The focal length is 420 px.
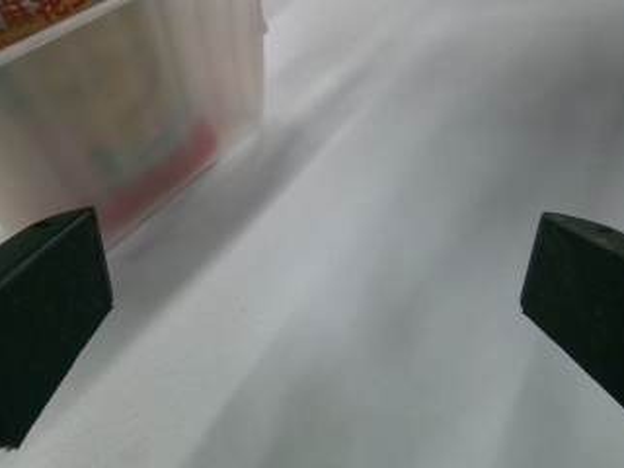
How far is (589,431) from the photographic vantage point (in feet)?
0.43

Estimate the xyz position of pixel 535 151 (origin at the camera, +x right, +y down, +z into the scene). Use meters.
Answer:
(0.106, -0.039, 0.207)

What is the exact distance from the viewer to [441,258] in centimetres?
17.1

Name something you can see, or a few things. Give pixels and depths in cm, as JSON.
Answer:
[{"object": "bin", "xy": [96, 125], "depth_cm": 13.8}]

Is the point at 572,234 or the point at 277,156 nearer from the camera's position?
the point at 572,234

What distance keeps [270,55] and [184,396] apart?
21.1cm

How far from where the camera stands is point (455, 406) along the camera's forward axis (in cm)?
13.7

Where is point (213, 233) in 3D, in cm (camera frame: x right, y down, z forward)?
(-4.3, 0.0, 18.2)

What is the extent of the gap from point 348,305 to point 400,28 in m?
0.21

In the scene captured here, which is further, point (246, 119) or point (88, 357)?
point (246, 119)

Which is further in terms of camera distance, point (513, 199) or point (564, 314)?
point (513, 199)

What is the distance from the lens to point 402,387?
0.14 m

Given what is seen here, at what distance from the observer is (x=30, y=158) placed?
127 millimetres

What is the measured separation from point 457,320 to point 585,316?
7.8 cm

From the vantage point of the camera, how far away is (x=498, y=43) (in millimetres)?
266

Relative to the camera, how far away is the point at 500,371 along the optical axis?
14.3cm

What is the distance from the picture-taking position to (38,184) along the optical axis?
13.5 centimetres

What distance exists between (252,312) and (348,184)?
0.08 m
